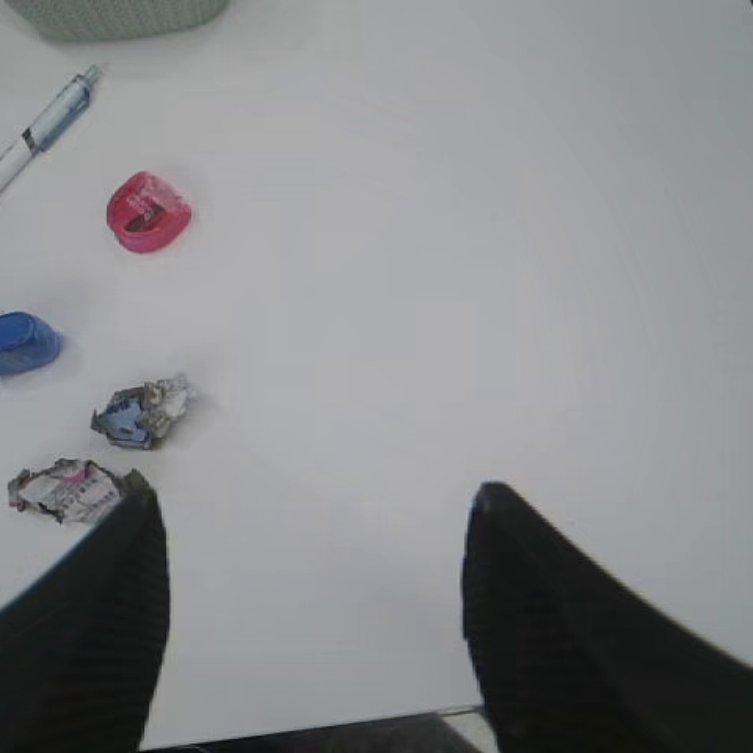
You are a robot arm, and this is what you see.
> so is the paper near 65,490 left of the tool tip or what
yes
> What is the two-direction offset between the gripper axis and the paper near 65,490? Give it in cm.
left by 11.0 / down by 13.5
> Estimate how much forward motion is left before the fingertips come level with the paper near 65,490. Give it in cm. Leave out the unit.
20.1
